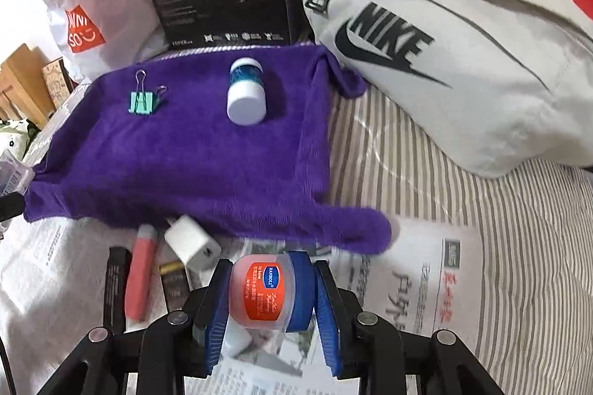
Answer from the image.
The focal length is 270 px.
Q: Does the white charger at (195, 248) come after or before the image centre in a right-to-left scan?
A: After
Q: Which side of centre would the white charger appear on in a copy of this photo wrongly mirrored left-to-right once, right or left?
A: Right
